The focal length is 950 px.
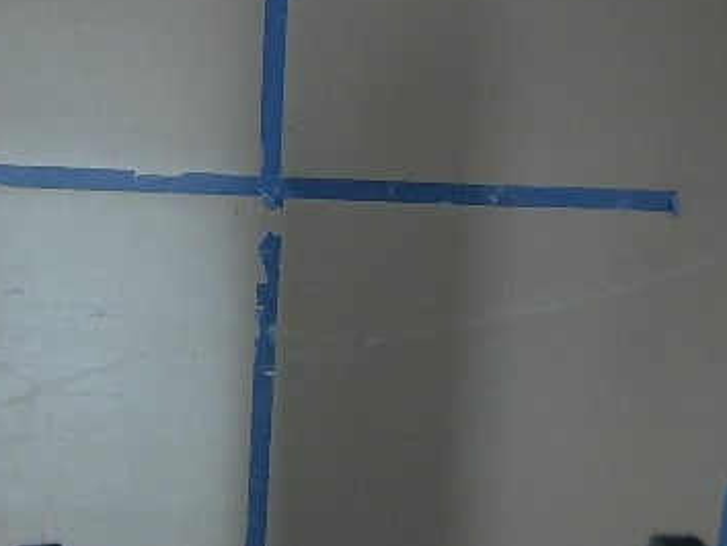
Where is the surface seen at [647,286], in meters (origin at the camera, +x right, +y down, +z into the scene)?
(0.136, 0.006, 0.473)

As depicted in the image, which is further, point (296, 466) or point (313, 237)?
point (296, 466)

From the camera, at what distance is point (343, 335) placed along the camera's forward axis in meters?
0.462

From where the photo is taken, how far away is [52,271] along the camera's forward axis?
1.434 ft

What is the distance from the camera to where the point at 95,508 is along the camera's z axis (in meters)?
0.470

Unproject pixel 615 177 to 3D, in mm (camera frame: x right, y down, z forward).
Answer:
(117, -45, 457)

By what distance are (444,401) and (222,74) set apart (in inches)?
7.53

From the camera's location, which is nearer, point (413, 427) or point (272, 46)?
point (272, 46)

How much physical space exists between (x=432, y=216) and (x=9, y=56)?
207 millimetres

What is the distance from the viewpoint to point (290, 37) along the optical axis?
42.3cm

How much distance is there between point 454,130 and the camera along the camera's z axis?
0.443 meters

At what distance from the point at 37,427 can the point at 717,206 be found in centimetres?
34.2

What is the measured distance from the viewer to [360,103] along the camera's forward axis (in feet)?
1.425

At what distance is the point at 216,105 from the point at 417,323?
0.142m

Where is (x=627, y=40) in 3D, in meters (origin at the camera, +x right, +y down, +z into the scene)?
(0.120, -0.106, 0.441)

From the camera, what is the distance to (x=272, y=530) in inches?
19.05

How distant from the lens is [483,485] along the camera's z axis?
491 mm

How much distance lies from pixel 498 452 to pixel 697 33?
0.220 metres

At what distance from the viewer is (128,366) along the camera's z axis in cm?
45.3

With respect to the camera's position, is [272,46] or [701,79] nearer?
[272,46]

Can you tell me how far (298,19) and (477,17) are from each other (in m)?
0.081
